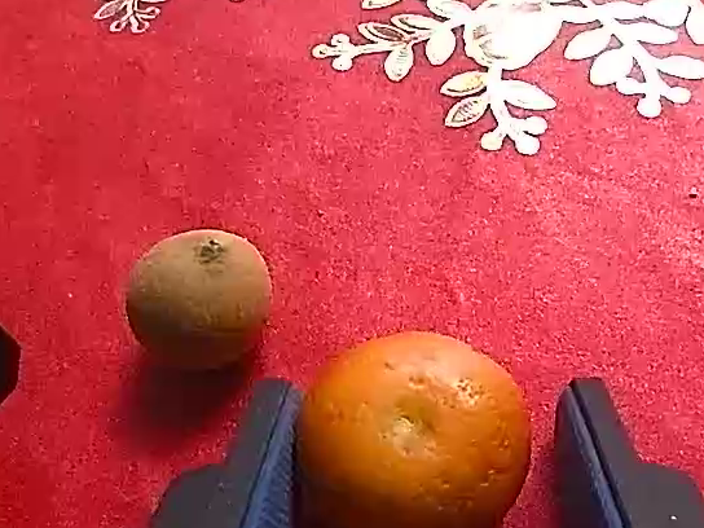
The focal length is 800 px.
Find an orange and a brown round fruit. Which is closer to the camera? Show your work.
Orange: at (417, 443), depth ≈ 10.3 cm
Brown round fruit: at (199, 297), depth ≈ 12.7 cm
Compare the depths: 10.3 < 12.7
Answer: orange
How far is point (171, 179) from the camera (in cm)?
16.9
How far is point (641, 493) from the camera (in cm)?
9.0
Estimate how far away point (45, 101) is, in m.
0.189
